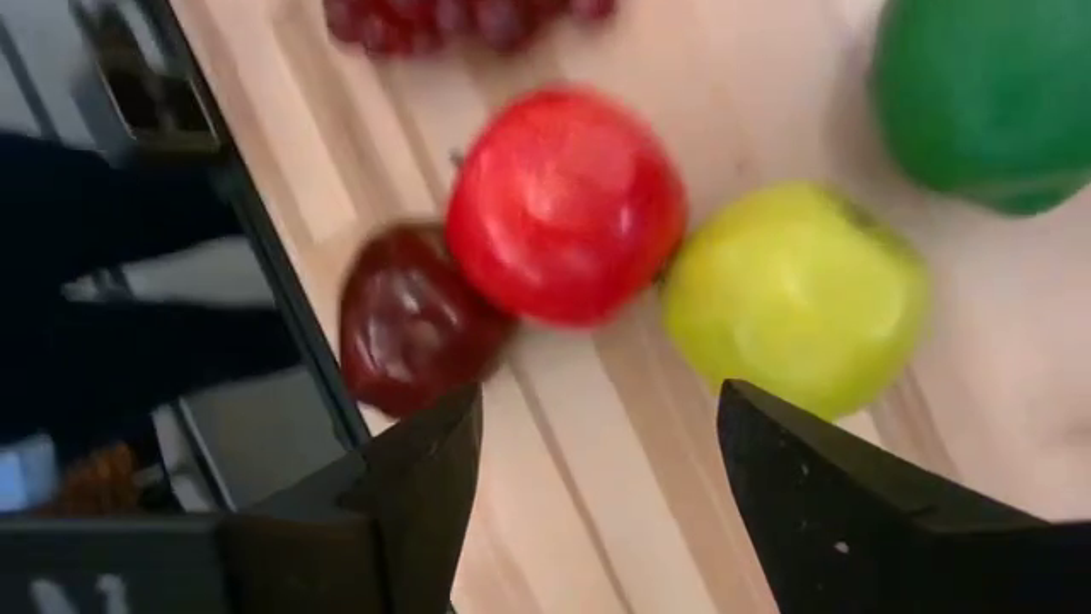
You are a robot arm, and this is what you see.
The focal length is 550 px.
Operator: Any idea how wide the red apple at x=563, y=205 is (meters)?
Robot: 0.073 meters wide.
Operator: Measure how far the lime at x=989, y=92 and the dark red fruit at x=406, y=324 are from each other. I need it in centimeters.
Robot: roughly 18.8 centimeters
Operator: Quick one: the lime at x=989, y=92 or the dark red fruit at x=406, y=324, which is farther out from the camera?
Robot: The dark red fruit is further.
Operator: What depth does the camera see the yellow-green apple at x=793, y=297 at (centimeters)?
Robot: It's about 15.7 centimeters away.
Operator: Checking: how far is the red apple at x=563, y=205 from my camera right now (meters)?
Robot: Maybe 0.166 meters.
